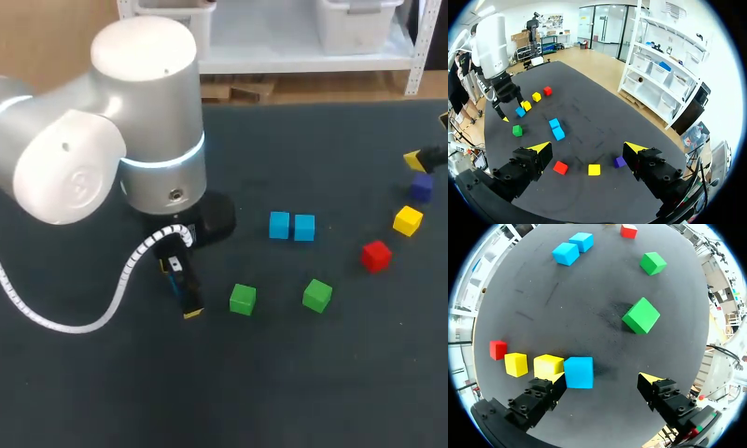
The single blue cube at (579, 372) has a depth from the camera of 9.6 cm.
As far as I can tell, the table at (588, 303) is 12.3 cm from the camera.
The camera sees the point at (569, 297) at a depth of 12.2 cm.
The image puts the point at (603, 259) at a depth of 12.3 cm.
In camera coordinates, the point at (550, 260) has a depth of 12.0 cm.
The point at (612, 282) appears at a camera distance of 12.4 cm.
